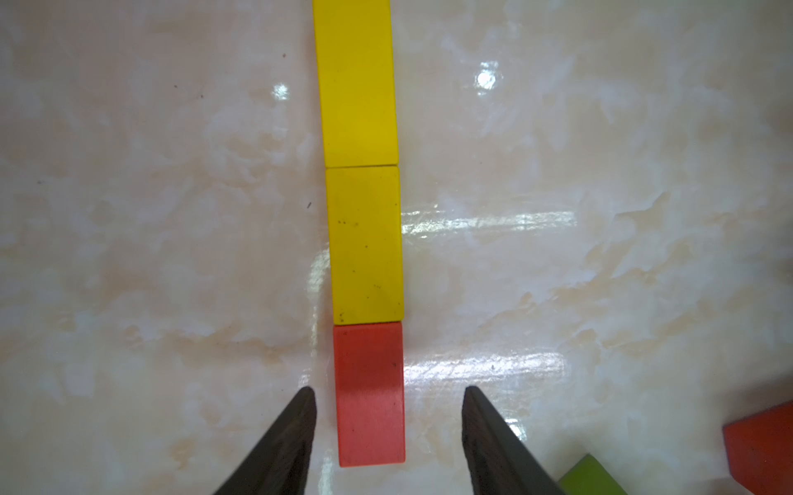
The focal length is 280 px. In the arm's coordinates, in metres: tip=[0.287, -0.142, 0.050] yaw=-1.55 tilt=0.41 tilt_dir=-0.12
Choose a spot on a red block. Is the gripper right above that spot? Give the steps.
Red block: pixel (367, 346)
Where the gripper would land: (388, 365)
Gap right in the image ≈ -0.009 m
Gap up in the image ≈ 0.008 m
Image right, in the arm's axes = (cos(yaw), sin(yaw)) = (cos(-1.55), sin(-1.55)) = (0.021, -1.000)
Image up, in the arm's axes = (-sin(yaw), cos(yaw)) = (1.000, 0.021)
Move = gap right × image right + gap up × image up = -0.009 × (0.021, -1.000) + 0.008 × (1.000, 0.021) = (0.008, 0.009) m
Target = tip + move = (0.287, -0.142) + (0.008, 0.009) = (0.295, -0.133) m
Distance to move = √(0.008² + 0.009²) = 0.012 m
Lined up (within 0.02 m)? 0.012 < 0.02, so yes
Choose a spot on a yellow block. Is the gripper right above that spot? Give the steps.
Yellow block: pixel (364, 220)
Where the gripper would land: (388, 365)
Gap right in the image ≈ -0.010 m
Gap up in the image ≈ 0.057 m
Image right, in the arm's axes = (cos(yaw), sin(yaw)) = (cos(-1.55), sin(-1.55)) = (0.021, -1.000)
Image up, in the arm's axes = (-sin(yaw), cos(yaw)) = (1.000, 0.021)
Move = gap right × image right + gap up × image up = -0.010 × (0.021, -1.000) + 0.057 × (1.000, 0.021) = (0.057, 0.011) m
Target = tip + move = (0.287, -0.142) + (0.057, 0.011) = (0.344, -0.131) m
Distance to move = √(0.057² + 0.011²) = 0.058 m
Lined up (within 0.02 m)? 0.058 ≥ 0.02, so no
